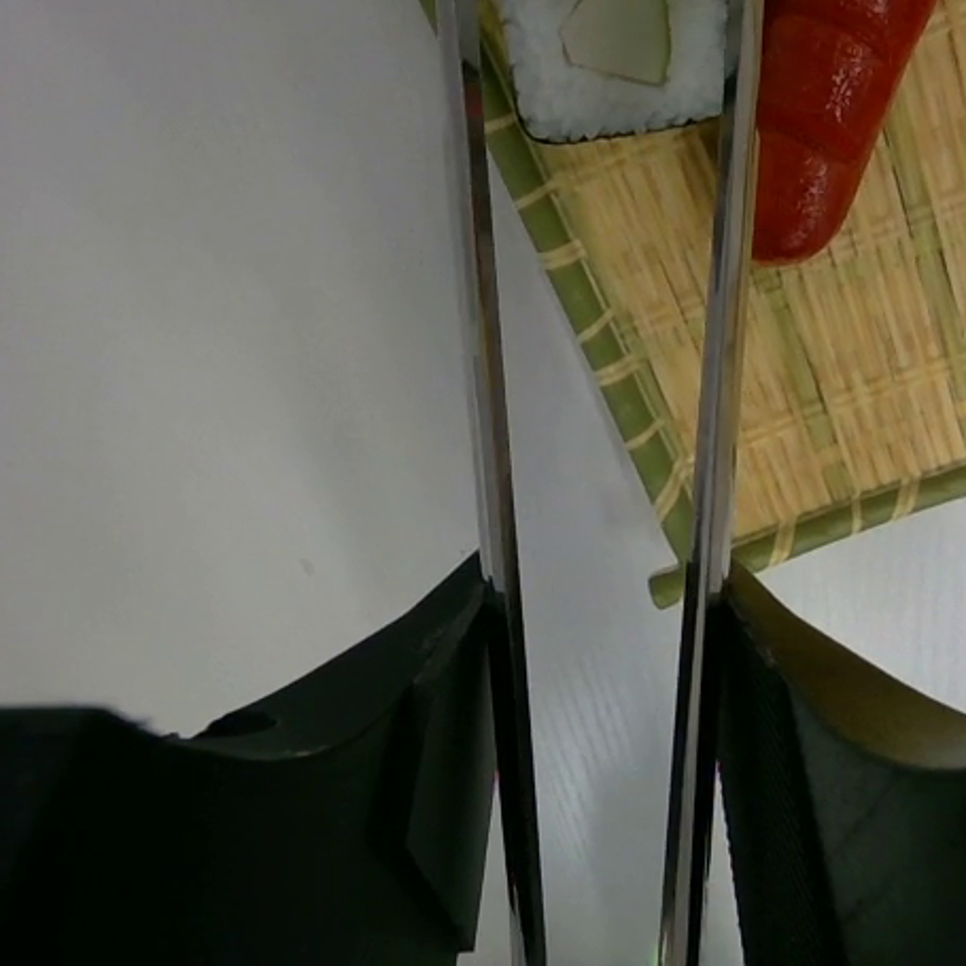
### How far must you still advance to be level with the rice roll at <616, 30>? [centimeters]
6.9 cm

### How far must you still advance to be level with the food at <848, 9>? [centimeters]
6.5 cm

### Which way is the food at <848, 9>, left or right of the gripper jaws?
Right

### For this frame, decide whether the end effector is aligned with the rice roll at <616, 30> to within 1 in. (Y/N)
N

